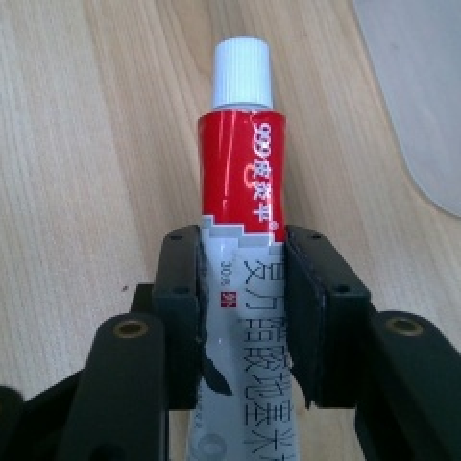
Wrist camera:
Set the gripper width for the white cap seen at (242, 52): how wide is it (centimeters)? Answer: approximately 1.3 cm
From the camera, how far is the white cap seen at (242, 52) (centimeters)? Answer: approximately 9.6 cm
